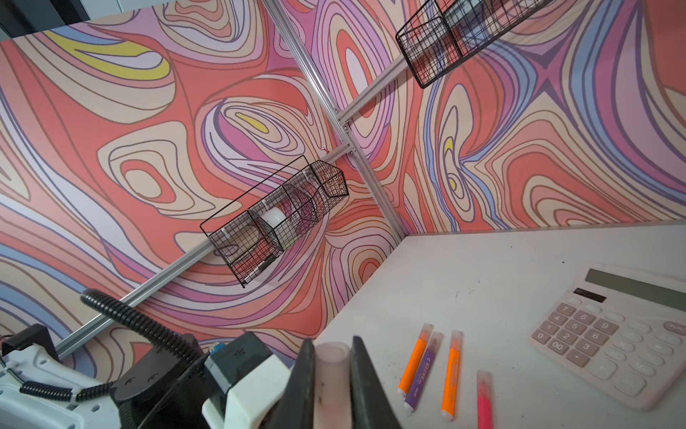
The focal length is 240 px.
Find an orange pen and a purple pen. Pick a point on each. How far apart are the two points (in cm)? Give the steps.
Orange pen: pixel (408, 376), depth: about 40.2 cm
Purple pen: pixel (434, 343), depth: about 43.3 cm
Gap across the image: about 6.8 cm
Depth gap = 43.3 - 40.2 = 3.1 cm
Distance = sqrt(gap across the image^2 + depth gap^2) = sqrt(6.8^2 + 3.1^2) = 7.5 cm
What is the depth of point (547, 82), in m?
0.43
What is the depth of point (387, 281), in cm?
70.1
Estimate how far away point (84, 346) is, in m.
0.52
